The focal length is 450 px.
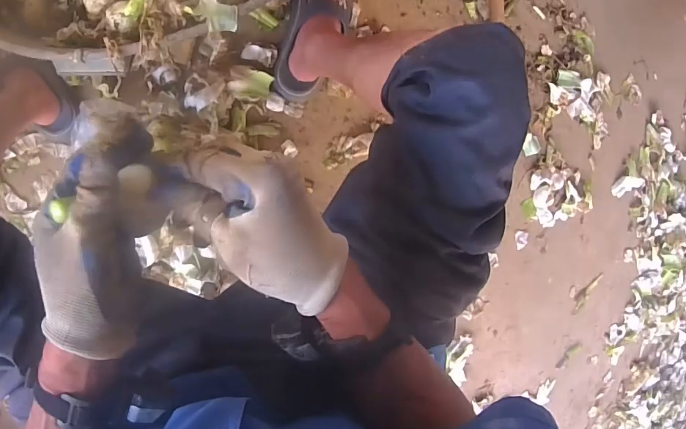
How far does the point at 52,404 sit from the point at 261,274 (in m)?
0.18

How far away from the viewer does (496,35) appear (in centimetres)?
38.8

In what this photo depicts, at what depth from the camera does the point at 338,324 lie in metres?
0.32

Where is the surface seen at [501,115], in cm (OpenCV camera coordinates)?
(14.6, -8.3, 38.2)

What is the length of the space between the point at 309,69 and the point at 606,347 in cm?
115.3

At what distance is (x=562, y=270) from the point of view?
1038 mm

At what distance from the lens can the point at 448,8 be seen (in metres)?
0.86

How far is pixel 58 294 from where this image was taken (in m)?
0.24

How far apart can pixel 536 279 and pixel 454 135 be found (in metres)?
0.77

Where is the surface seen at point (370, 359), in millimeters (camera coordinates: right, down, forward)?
(24, 106, 324)

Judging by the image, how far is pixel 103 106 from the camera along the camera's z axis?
632 millimetres

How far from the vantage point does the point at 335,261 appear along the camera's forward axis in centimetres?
29.8

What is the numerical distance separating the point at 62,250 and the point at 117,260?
3.7cm

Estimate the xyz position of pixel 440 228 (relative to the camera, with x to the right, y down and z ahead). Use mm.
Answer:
(87, 13, 390)

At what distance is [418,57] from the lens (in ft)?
1.40

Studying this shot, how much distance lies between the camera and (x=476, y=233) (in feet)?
1.31
